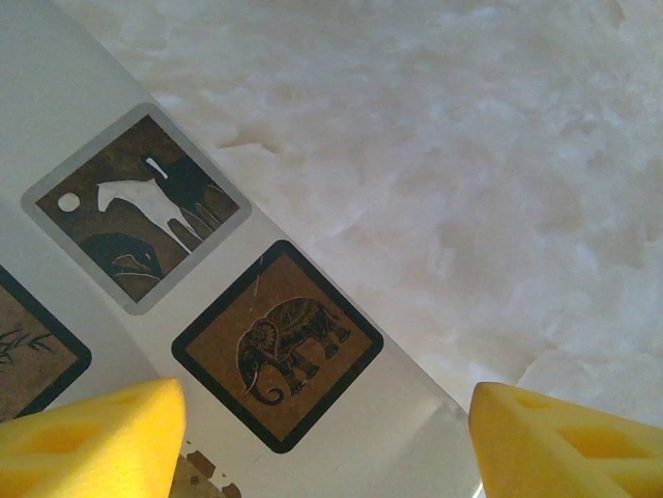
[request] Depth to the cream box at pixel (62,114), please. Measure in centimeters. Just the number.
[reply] 9.5
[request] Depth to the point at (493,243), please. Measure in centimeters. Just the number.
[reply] 20.7
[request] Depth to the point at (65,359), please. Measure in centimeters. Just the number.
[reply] 9.1
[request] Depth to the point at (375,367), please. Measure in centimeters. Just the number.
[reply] 10.4
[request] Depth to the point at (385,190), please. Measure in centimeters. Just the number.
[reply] 20.0
